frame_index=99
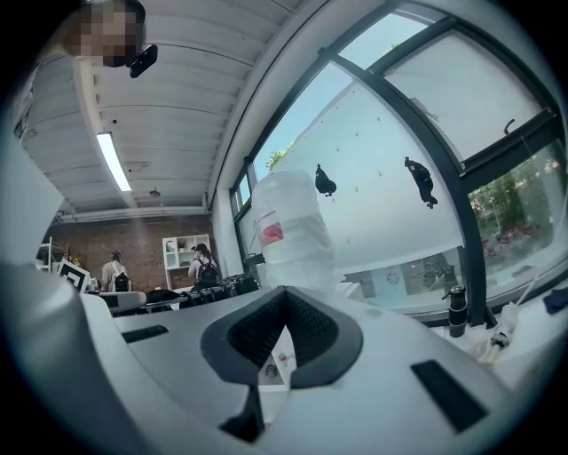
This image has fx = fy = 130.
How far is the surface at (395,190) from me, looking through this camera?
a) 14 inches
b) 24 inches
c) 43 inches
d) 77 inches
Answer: b
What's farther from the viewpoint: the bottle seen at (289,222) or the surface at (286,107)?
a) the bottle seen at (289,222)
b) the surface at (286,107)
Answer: b
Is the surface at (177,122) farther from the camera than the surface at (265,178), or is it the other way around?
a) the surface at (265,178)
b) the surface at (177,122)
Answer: b
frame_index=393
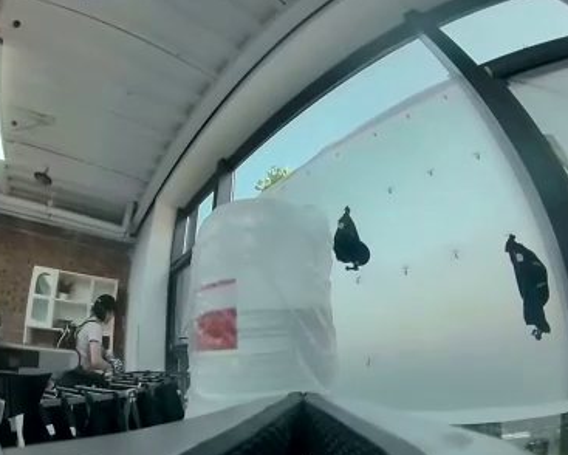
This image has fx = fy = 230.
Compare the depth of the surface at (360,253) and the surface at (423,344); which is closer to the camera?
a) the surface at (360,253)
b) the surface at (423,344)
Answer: b
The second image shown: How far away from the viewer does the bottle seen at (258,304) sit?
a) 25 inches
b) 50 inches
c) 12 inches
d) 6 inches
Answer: c
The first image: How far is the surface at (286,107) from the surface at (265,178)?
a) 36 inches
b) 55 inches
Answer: b
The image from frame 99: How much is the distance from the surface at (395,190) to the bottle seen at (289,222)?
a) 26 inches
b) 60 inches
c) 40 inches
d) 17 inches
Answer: a
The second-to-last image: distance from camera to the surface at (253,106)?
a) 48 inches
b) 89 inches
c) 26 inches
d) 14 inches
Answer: a
